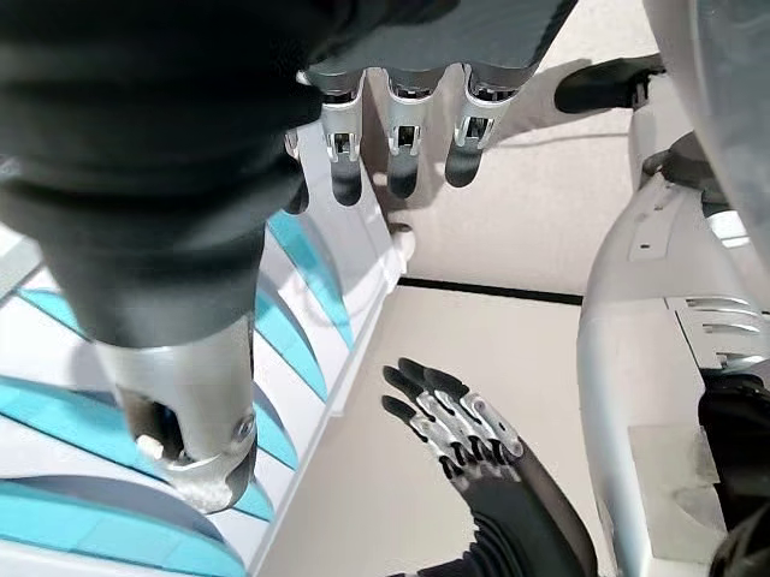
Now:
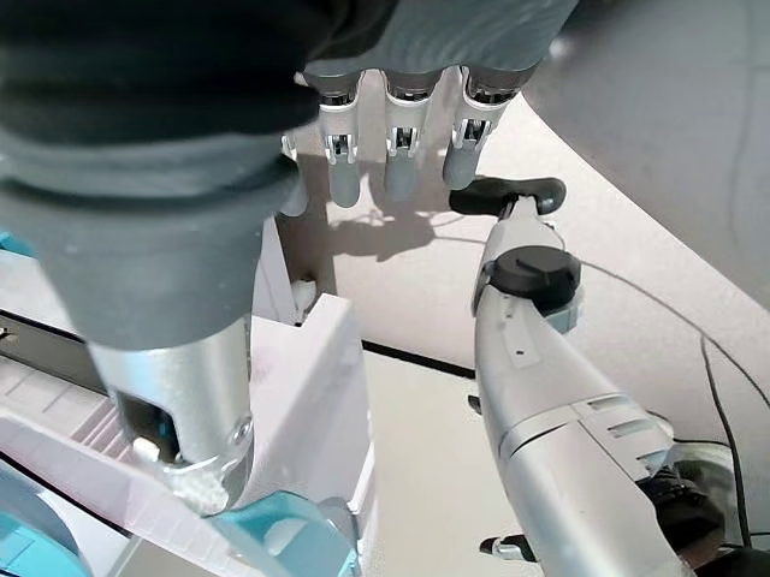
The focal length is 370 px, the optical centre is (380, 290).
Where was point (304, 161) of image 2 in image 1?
hidden
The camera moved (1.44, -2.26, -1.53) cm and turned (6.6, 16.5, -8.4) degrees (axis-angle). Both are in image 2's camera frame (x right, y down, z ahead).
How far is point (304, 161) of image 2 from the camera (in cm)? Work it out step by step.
Same point in image 1: hidden, so can't triangulate
Depth by eye ≈ 83.0 cm
